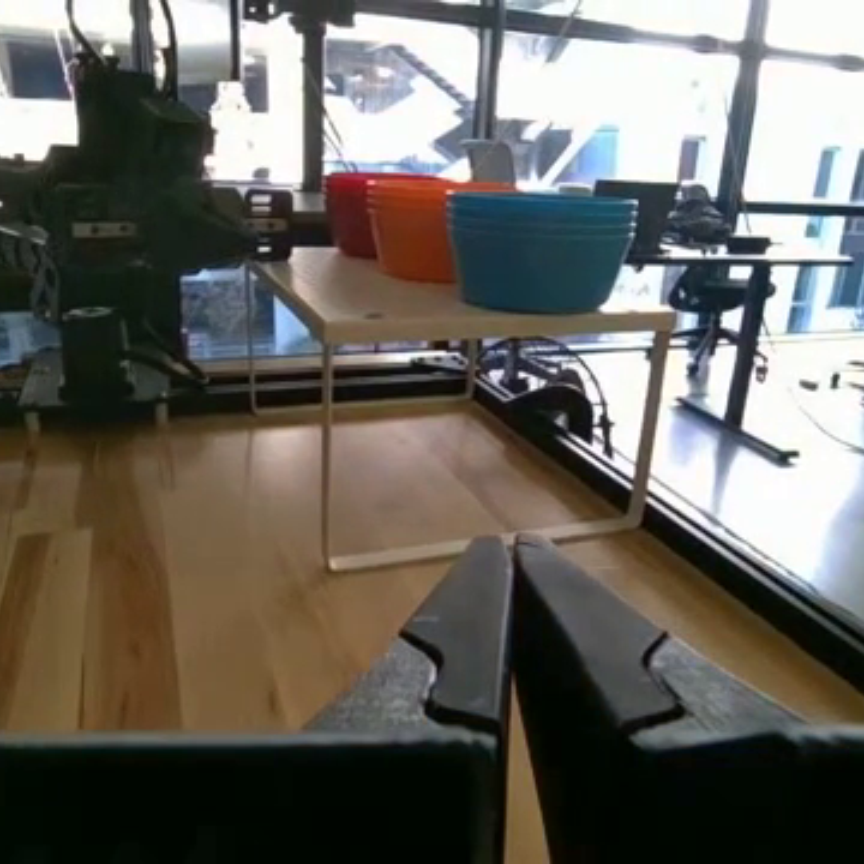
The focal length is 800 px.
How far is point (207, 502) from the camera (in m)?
0.565
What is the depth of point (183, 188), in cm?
57.7
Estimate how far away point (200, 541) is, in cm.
51.0
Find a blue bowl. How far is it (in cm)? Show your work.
Location: (526, 274)
Edge pixels: (458, 268), (616, 273)
Apparent span = √((616 - 458)² + (273 - 268)²) = 158 px
True span ≈ 9.7 cm
Distance = focal length · true span / apparent span = 800 · 9.7 / 158 = 49.1 cm
